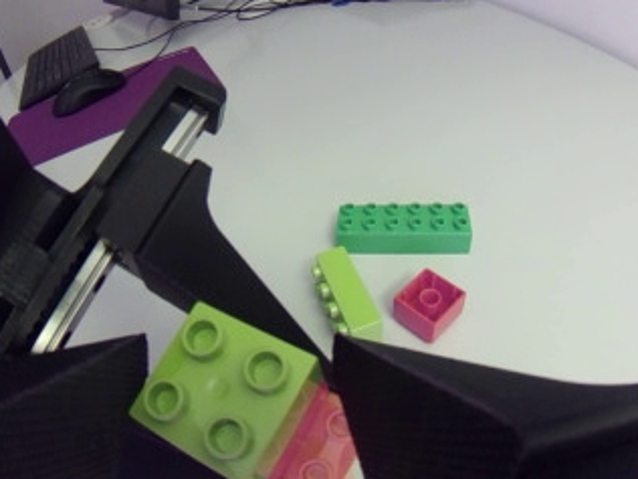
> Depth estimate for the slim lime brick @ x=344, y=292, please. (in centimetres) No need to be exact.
Estimated at 26 cm.
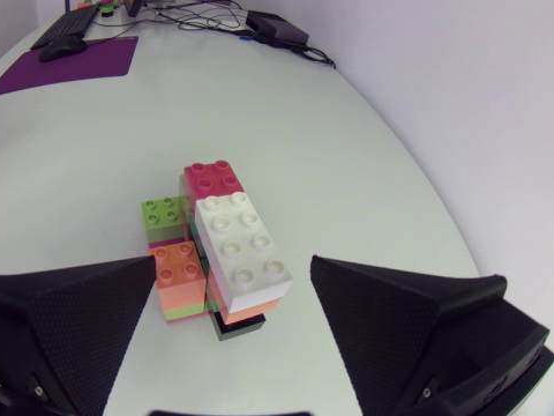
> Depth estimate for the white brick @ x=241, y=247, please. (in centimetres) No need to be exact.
Estimated at 13 cm.
